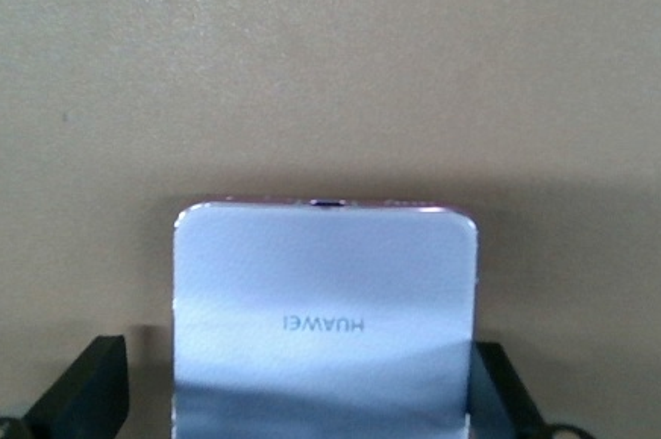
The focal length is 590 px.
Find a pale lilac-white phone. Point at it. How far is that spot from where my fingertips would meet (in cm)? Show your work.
Where the fingertips would meet: at (303, 354), depth: about 16.4 cm
Pale lilac-white phone: at (325, 351), depth: about 13.8 cm
Ahead = object depth - fingertip depth = 13.8 - 16.4 = -2.6 cm
Right of the fingertips: about 0.7 cm
Down from the fingertips: about -1.0 cm
Straight-line distance = sqrt(ahead^2 + right^2 + down^2) = sqrt((-2.6)^2 + 0.7^2 + (-1.0)^2) = 2.9 cm
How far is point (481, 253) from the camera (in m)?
0.160
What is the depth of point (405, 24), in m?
0.156
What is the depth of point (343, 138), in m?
0.157
